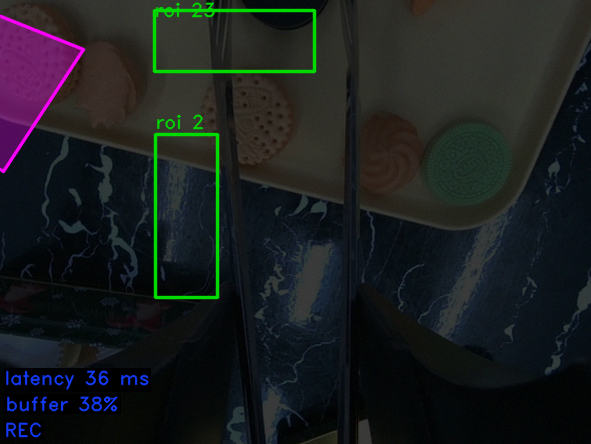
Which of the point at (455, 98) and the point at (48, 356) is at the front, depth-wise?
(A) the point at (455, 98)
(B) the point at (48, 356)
A
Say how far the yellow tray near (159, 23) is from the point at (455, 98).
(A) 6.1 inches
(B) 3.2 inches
A
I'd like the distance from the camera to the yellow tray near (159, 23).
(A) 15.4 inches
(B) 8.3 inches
B
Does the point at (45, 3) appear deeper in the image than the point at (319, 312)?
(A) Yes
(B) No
B
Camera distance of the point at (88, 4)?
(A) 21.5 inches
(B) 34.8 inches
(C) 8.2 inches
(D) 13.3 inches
C
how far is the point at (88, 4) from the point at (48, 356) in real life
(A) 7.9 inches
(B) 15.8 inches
A
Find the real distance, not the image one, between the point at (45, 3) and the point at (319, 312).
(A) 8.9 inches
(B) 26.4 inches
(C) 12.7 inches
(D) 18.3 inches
A
